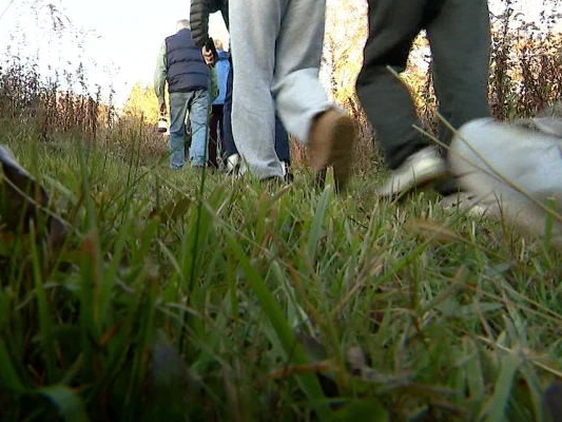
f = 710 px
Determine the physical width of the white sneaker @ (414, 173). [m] 0.09
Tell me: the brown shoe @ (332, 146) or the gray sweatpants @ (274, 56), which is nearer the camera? brown shoe
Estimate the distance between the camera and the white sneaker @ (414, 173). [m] 2.03
